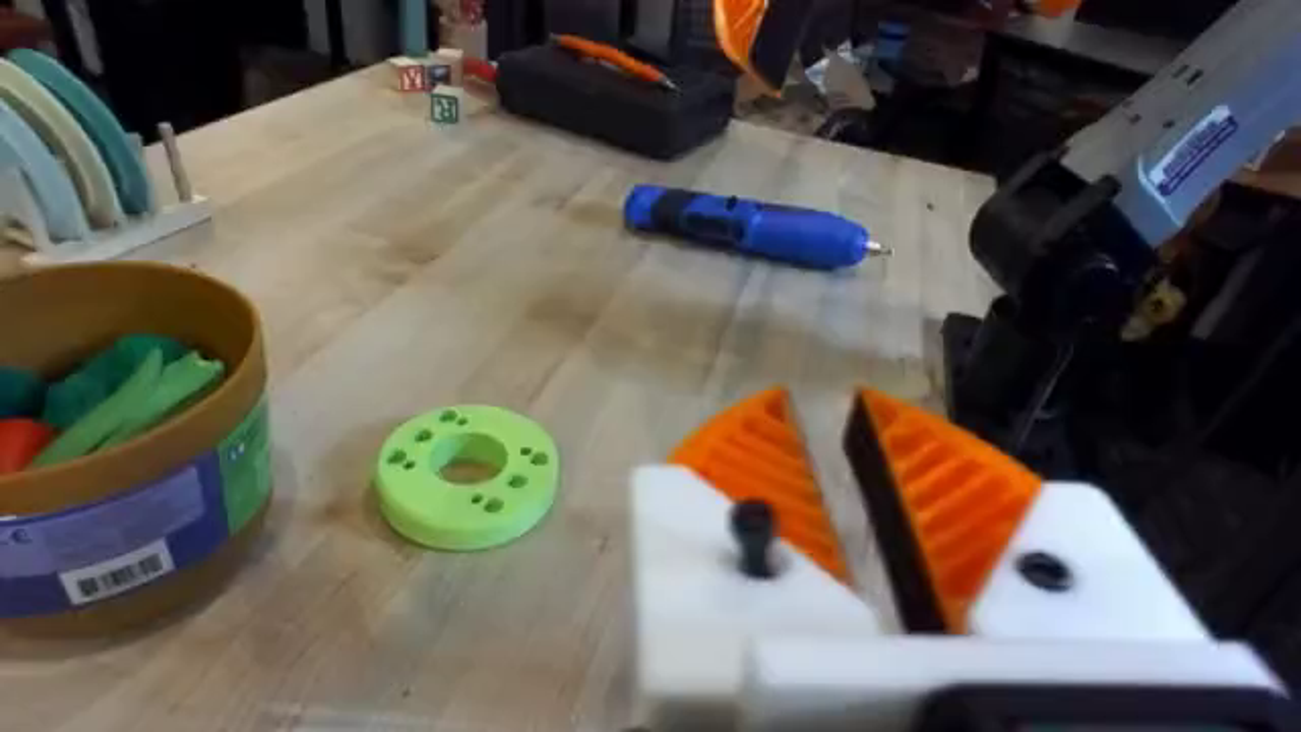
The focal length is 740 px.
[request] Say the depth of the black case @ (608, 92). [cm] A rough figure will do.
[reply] About 77 cm.
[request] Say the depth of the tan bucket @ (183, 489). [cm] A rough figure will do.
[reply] About 27 cm.
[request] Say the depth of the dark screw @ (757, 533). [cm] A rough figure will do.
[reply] About 11 cm.
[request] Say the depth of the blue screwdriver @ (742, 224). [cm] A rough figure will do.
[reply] About 62 cm.
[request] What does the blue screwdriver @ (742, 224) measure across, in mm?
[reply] About 47 mm.
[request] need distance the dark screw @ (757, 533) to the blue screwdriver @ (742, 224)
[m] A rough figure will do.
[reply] About 0.53 m.
